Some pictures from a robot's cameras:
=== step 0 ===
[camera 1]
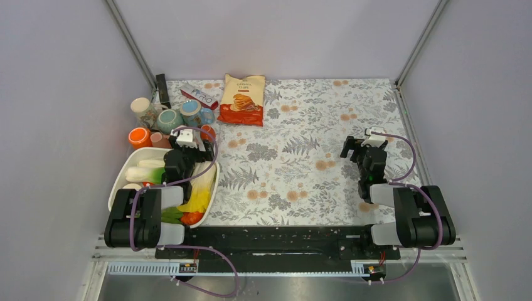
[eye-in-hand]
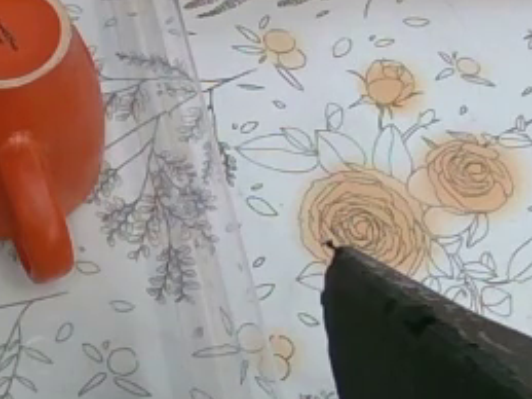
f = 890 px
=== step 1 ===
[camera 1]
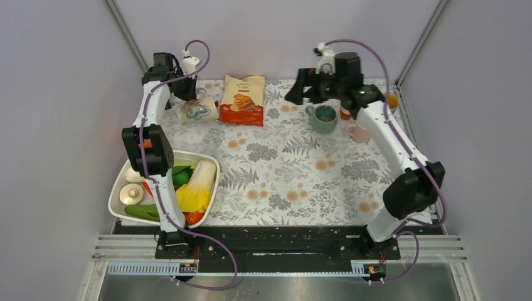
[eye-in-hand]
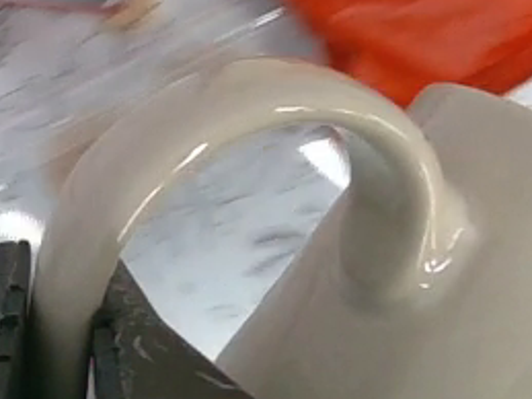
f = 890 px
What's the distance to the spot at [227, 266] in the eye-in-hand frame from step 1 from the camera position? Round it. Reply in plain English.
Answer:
Along the camera's viewing axis, the spot at [227, 266] in the eye-in-hand frame from step 1 is 30 cm out.
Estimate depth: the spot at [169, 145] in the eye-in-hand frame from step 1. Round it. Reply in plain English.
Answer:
Judging by eye, the spot at [169, 145] in the eye-in-hand frame from step 1 is 12 cm from the camera.
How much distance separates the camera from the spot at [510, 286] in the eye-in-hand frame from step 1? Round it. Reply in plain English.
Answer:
The z-distance from the camera to the spot at [510, 286] in the eye-in-hand frame from step 1 is 14 cm.
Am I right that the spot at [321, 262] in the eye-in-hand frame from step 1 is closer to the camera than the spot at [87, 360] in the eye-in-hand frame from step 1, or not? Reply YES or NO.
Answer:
NO
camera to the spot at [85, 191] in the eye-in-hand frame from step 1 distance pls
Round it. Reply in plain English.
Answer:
The distance from the camera to the spot at [85, 191] in the eye-in-hand frame from step 1 is 12 cm.
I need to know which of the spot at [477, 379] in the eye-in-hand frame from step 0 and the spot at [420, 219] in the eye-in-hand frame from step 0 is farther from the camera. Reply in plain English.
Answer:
When the spot at [477, 379] in the eye-in-hand frame from step 0 and the spot at [420, 219] in the eye-in-hand frame from step 0 are compared by camera distance, the farther is the spot at [420, 219] in the eye-in-hand frame from step 0.
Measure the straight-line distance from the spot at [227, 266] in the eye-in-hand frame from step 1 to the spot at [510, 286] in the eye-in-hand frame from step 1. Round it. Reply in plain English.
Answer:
The direct distance between the spot at [227, 266] in the eye-in-hand frame from step 1 and the spot at [510, 286] in the eye-in-hand frame from step 1 works out to 17 cm.
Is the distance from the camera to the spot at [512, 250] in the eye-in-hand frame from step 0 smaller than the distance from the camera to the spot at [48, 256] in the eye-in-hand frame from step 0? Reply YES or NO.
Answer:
NO
